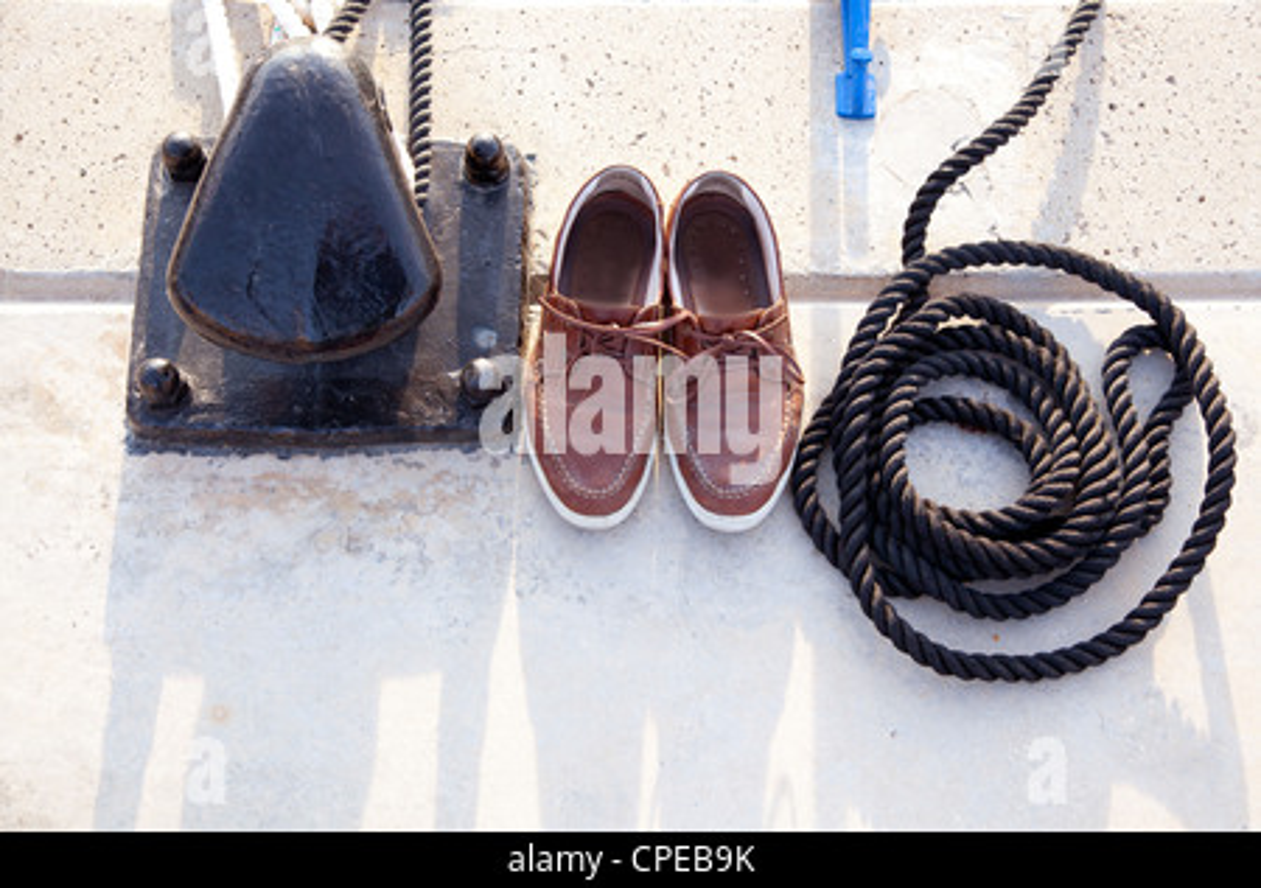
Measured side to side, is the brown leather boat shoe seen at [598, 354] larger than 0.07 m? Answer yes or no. Yes.
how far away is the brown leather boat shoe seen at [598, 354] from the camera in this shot Depth: 135.4 cm.
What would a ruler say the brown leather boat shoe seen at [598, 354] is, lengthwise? I make the brown leather boat shoe seen at [598, 354] about 28.5 cm.
